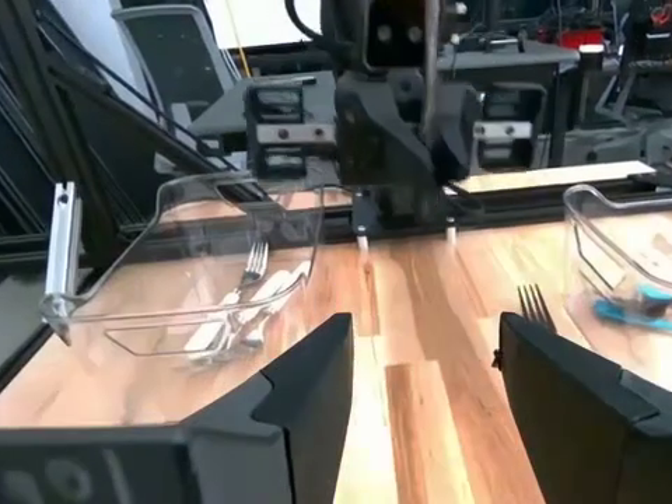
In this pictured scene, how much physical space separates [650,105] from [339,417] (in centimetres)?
297.7

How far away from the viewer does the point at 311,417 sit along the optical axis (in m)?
0.07

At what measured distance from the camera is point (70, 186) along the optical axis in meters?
0.53

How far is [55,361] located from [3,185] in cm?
238.3

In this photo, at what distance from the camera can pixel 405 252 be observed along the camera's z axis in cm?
52.3

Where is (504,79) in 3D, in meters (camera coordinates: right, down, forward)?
(0.335, -0.343, 0.866)

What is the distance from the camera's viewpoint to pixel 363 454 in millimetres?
299

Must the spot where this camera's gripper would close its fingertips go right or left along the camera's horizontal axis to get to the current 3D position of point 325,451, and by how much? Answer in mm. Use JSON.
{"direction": "left", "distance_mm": 25}

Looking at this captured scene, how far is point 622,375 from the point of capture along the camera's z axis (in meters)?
0.07

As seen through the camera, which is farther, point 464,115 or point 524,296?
point 524,296

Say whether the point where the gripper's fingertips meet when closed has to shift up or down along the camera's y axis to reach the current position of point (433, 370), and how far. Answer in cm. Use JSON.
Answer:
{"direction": "down", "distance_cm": 7.6}

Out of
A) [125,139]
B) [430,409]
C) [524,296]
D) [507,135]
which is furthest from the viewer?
[125,139]

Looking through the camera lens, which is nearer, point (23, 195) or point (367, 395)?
point (367, 395)

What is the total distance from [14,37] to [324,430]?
0.54 meters

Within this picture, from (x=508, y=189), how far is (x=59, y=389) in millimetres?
551

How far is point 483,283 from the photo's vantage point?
0.45 metres

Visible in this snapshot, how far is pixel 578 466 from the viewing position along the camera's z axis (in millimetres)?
66

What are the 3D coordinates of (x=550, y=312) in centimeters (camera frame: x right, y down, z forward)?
(19.6, 5.6, 39.4)

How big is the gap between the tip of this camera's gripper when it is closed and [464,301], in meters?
0.34

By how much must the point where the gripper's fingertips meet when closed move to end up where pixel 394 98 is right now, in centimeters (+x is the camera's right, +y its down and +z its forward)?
(0.8, -10.1, 13.5)

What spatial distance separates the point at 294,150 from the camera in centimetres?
27.5

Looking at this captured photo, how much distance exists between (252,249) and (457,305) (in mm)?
252

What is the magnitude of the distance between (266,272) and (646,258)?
41.3 centimetres

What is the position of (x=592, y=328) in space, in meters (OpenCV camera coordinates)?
(0.220, 0.066, 0.366)

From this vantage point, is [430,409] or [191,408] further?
[191,408]

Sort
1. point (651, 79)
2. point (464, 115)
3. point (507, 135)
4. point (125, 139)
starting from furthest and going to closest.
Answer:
point (651, 79) > point (125, 139) > point (507, 135) > point (464, 115)

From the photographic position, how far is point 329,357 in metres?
0.08
